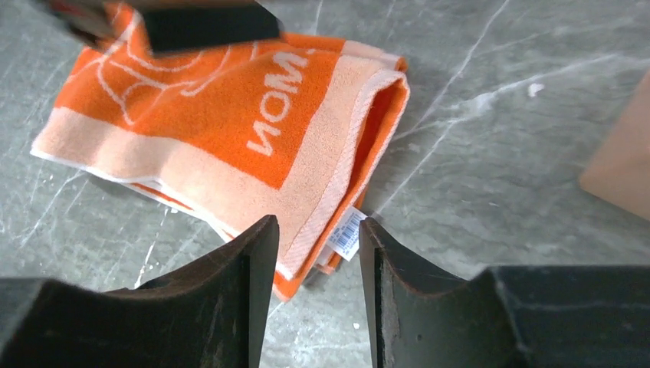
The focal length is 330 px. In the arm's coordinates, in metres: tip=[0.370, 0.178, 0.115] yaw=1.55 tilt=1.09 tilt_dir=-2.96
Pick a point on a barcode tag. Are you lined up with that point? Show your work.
Barcode tag: at (344, 238)
Spot straight below the gripper: (375, 231)
Error right in the picture ≈ -0.021 m
Error up in the picture ≈ -0.004 m
Picture right, in the arm's axes = (cos(yaw), sin(yaw)) = (cos(1.55), sin(1.55)) = (0.021, 1.000)
Picture up, in the arm's axes = (-sin(yaw), cos(yaw)) = (-1.000, 0.021)
Move = error right × picture right + error up × picture up = -0.021 × (0.021, 1.000) + (-0.004) × (-1.000, 0.021) = (0.004, -0.021) m
Target = tip + move = (0.370, 0.178) + (0.004, -0.021) = (0.374, 0.157) m
Distance to move = √(0.004² + (-0.021)²) = 0.021 m
Lined up (within 0.02 m)? 0.021 ≥ 0.02, so no
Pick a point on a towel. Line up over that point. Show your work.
Towel: at (242, 129)
Spot straight below the gripper: (375, 231)
Error right in the picture ≈ -0.103 m
Error up in the picture ≈ 0.084 m
Picture right, in the arm's axes = (cos(yaw), sin(yaw)) = (cos(1.55), sin(1.55)) = (0.021, 1.000)
Picture up, in the arm's axes = (-sin(yaw), cos(yaw)) = (-1.000, 0.021)
Move = error right × picture right + error up × picture up = -0.103 × (0.021, 1.000) + 0.084 × (-1.000, 0.021) = (-0.086, -0.101) m
Target = tip + move = (0.370, 0.178) + (-0.086, -0.101) = (0.284, 0.077) m
Distance to move = √((-0.086)² + (-0.101)²) = 0.133 m
Lined up already (within 0.02 m)? 0.133 ≥ 0.02, so no
